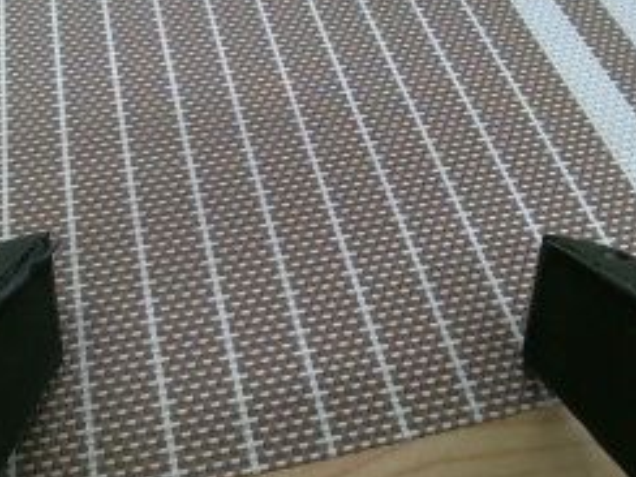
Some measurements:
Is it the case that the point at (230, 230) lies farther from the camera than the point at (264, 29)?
no
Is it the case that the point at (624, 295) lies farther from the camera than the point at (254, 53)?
no
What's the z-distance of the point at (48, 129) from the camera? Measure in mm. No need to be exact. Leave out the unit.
119
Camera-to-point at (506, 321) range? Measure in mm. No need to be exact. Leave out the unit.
110
